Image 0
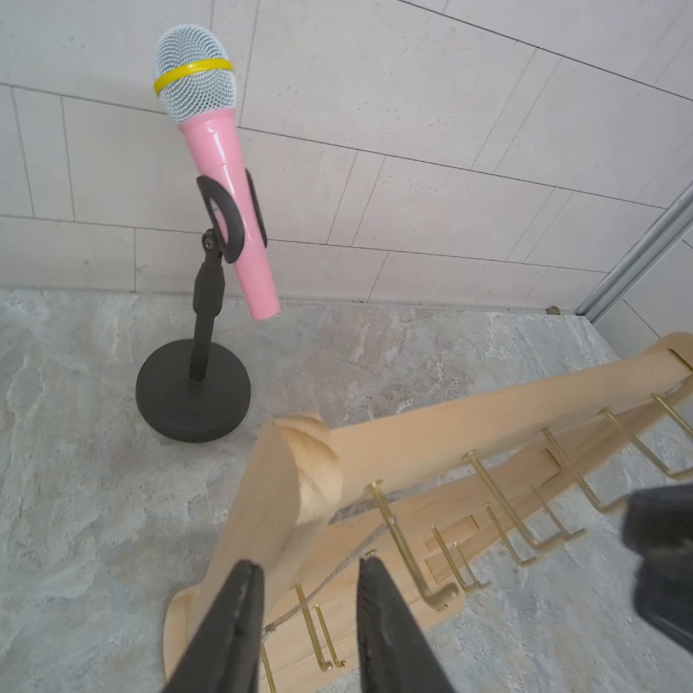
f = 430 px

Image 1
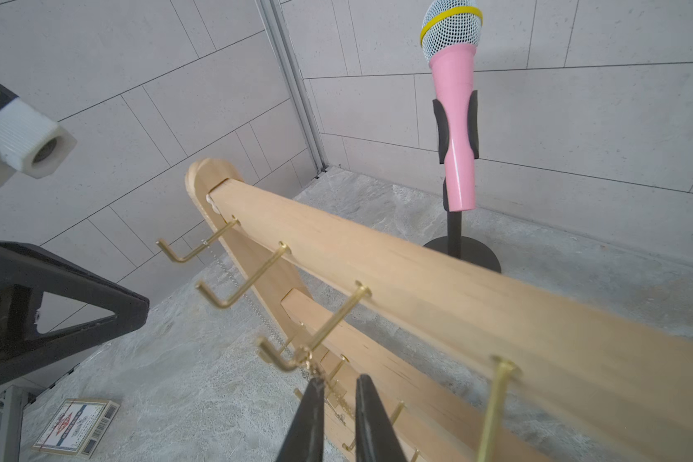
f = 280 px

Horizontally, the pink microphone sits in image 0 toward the left.
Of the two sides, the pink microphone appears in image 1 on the right.
